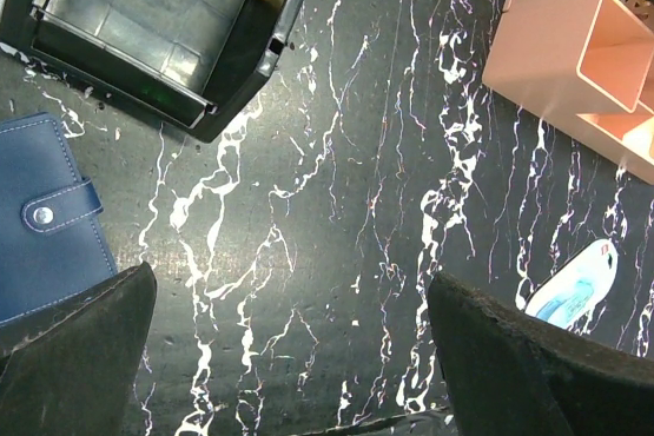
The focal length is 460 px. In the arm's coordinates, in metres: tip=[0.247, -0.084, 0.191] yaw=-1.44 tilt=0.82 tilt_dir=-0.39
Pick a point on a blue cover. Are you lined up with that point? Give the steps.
Blue cover: at (11, 202)
Going straight down, the gripper lands at: (166, 200)
Error right in the image ≈ -0.088 m
Error up in the image ≈ 0.008 m
Image right, in the arm's axes = (cos(yaw), sin(yaw)) = (cos(-1.44), sin(-1.44)) = (0.130, -0.991)
Image up, in the arm's axes = (-sin(yaw), cos(yaw)) = (0.991, 0.130)
Move = error right × image right + error up × image up = -0.088 × (0.130, -0.991) + 0.008 × (0.991, 0.130) = (-0.004, 0.088) m
Target = tip + move = (0.247, -0.084) + (-0.004, 0.088) = (0.243, 0.004) m
Distance to move = √((-0.004)² + 0.088²) = 0.088 m
Lined up (within 0.02 m)? 0.088 ≥ 0.02, so no
